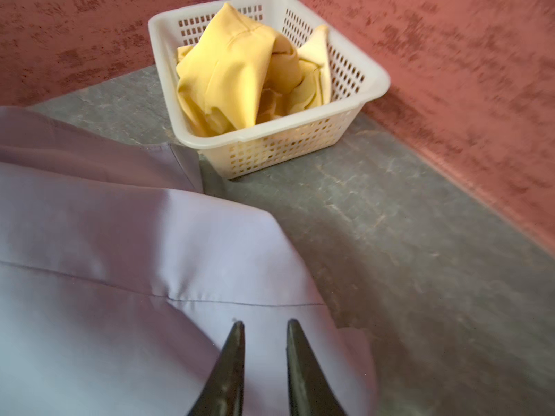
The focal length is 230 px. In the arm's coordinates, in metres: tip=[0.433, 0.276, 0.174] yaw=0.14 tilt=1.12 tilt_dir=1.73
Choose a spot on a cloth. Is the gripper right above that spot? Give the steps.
Cloth: pixel (248, 81)
Going straight down, the gripper lands at: (269, 370)
Error right in the picture: about -0.017 m
Error up in the picture: about 0.224 m
Picture right, in the arm's axes = (cos(yaw), sin(yaw)) = (cos(0.14), sin(0.14)) = (0.990, 0.140)
Picture up, in the arm's axes = (-sin(yaw), cos(yaw)) = (-0.140, 0.990)
Move = error right * picture right + error up * picture up = -0.017 * (0.990, 0.140) + 0.224 * (-0.140, 0.990) = (-0.048, 0.219) m
Target = tip + move = (0.433, 0.276) + (-0.048, 0.219) = (0.385, 0.495) m
Distance to move = sqrt((-0.048)^2 + 0.219^2) = 0.224 m
Lined up (within 0.02 m)? 0.224 >= 0.02, so no
